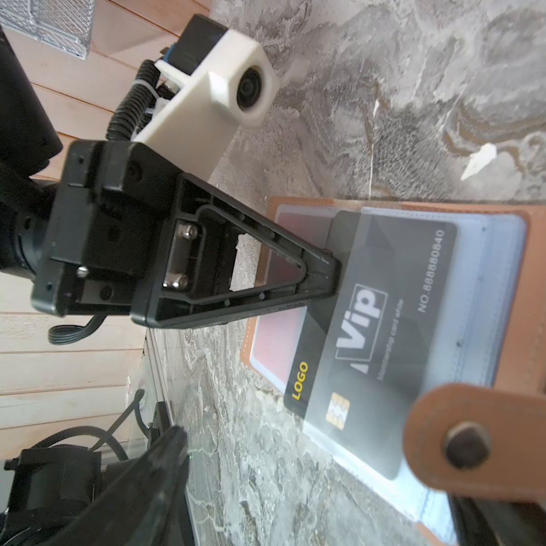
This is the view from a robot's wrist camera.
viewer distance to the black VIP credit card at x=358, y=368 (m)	0.123
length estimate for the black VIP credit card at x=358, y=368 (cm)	9.0
